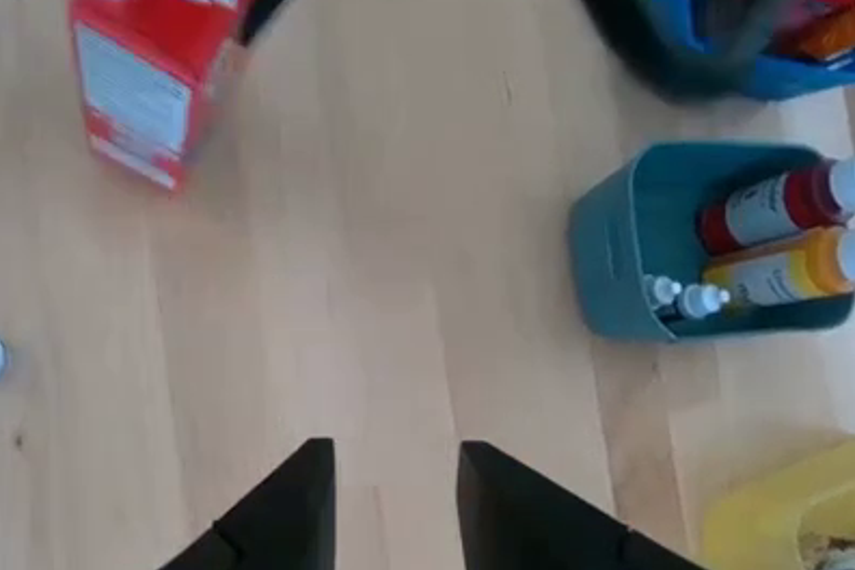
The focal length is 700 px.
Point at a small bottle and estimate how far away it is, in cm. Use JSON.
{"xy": [808, 197], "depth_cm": 36.8}
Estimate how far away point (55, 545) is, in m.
0.29
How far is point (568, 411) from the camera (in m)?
0.39
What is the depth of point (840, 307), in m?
0.39
